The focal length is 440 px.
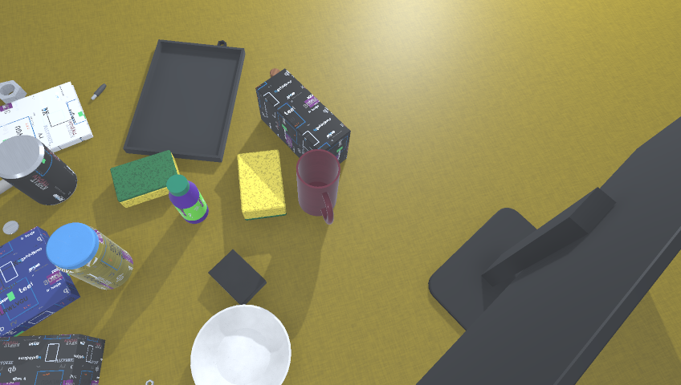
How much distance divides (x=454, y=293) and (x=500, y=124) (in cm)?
35.4

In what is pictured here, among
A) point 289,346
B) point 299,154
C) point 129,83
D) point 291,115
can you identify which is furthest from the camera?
point 129,83

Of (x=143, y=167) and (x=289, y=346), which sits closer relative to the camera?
(x=289, y=346)

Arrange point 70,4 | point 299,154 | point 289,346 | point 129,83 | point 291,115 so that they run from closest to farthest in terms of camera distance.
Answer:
1. point 289,346
2. point 291,115
3. point 299,154
4. point 129,83
5. point 70,4

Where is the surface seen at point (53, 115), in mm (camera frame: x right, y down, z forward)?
(-517, -140, 792)

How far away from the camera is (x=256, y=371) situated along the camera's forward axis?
0.646 metres

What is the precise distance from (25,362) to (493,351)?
571mm

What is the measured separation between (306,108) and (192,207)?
0.242 metres

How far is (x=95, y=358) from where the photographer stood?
624 millimetres

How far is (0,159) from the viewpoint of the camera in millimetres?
644

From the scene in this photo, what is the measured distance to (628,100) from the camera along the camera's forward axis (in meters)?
0.897

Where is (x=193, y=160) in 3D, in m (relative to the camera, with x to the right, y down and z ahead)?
(-0.262, -0.058, 0.784)

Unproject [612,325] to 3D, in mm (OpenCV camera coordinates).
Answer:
(153, 75, 247)

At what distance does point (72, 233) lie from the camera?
0.580m

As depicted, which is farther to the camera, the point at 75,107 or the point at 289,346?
the point at 75,107

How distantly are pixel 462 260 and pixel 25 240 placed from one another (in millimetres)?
692

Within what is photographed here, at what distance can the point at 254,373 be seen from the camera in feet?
2.115

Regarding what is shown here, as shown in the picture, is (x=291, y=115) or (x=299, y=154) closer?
(x=291, y=115)

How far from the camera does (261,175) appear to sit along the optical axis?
73.5cm

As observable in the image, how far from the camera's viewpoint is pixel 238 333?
0.666 metres

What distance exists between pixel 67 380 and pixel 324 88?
0.625 meters

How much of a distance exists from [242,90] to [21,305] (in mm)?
502

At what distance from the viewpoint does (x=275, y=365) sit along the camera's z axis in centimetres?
64.5
